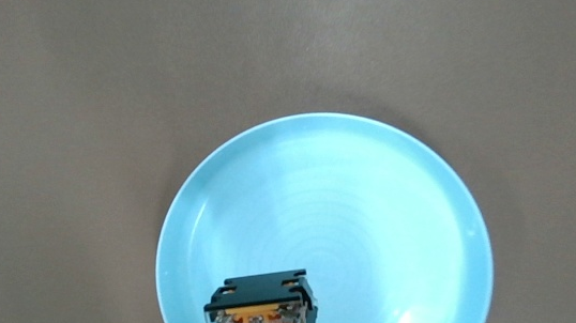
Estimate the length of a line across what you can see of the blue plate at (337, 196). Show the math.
Actual size ≈ 18.1 cm
Opposite edges: (167, 217), (492, 286)
Size in pixels = √((492 - 167)² + (286 - 217)²) = 332 px
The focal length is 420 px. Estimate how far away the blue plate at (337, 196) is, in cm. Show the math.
Distance from the camera = focal length · actual size / size in pixels = 420 · 18.1 / 332 = 22.9 cm
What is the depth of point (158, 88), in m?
0.230
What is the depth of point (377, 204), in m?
0.235
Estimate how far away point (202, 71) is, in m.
0.227
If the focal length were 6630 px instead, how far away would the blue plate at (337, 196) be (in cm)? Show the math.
Distance from the camera = focal length · actual size / size in pixels = 6630 · 18.1 / 332 = 361.5 cm
